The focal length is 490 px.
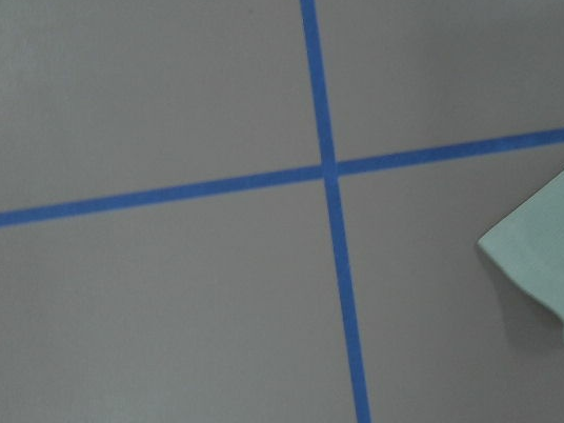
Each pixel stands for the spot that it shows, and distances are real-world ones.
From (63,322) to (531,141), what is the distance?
0.363m

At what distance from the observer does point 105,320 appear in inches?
14.40

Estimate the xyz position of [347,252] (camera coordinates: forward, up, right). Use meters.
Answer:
(0.351, -0.029, 0.047)

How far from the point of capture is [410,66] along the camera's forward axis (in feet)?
1.157

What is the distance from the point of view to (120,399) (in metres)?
0.365

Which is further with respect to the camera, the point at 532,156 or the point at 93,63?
the point at 93,63

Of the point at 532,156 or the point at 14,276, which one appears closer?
the point at 532,156

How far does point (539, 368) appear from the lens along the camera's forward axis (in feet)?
1.120

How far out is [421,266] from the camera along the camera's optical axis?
0.351 metres

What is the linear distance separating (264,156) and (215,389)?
176mm

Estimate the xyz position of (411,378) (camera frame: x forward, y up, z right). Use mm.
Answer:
(351, -122, 95)

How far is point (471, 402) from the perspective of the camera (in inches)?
13.72

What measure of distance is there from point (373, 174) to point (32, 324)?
0.276 metres

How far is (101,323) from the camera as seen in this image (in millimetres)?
366

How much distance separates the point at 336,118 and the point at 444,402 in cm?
22.1

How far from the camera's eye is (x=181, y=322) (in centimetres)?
36.2

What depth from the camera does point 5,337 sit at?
0.370 metres

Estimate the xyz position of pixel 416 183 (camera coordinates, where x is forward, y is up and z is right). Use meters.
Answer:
(0.348, 0.020, 0.096)

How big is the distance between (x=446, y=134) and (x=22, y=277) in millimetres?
328

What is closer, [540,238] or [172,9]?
[540,238]

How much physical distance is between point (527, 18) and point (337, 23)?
0.133m
